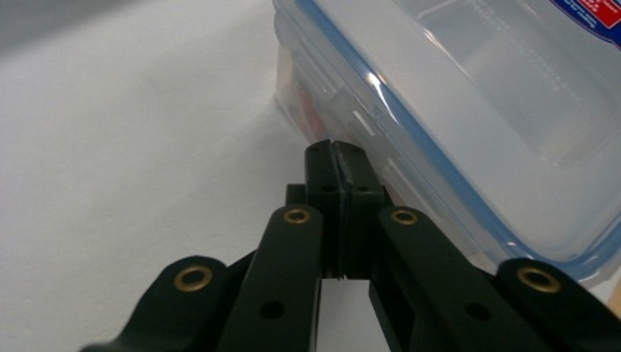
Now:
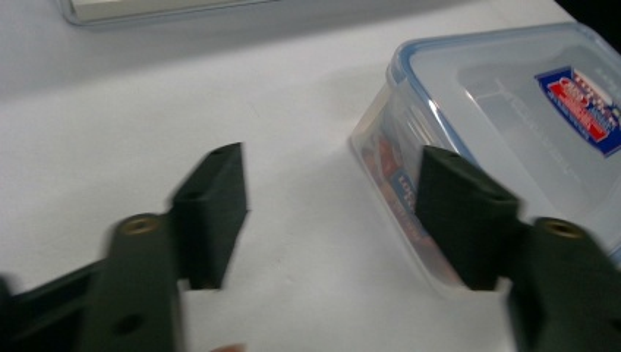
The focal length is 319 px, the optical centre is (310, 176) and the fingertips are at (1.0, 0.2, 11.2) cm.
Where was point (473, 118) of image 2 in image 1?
[415, 47]
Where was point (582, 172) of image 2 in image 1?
[586, 83]
